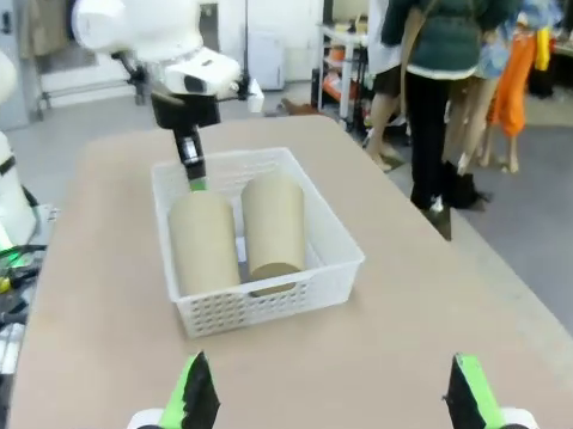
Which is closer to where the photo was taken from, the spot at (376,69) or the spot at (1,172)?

The spot at (1,172)

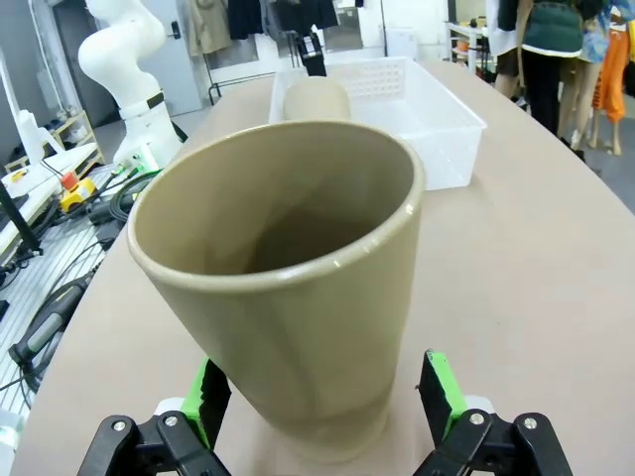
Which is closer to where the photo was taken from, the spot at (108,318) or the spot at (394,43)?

The spot at (108,318)

